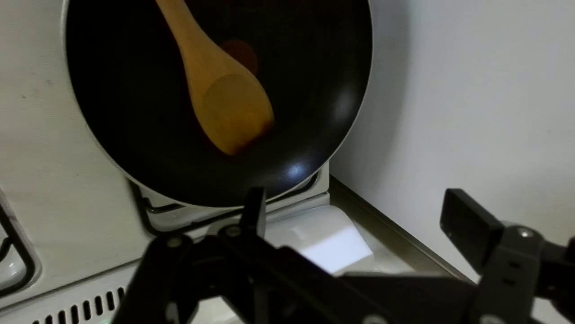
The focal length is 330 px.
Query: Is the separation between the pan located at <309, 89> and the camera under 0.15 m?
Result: No
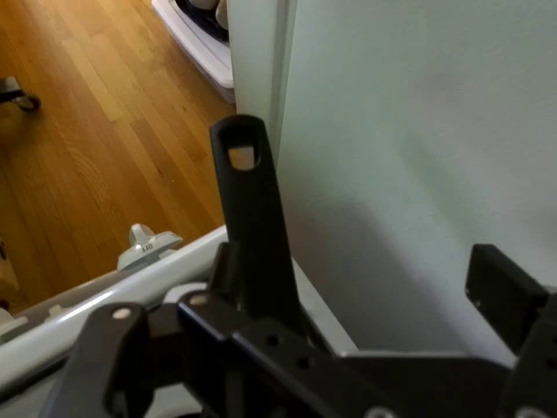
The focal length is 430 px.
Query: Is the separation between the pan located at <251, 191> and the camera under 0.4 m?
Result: Yes
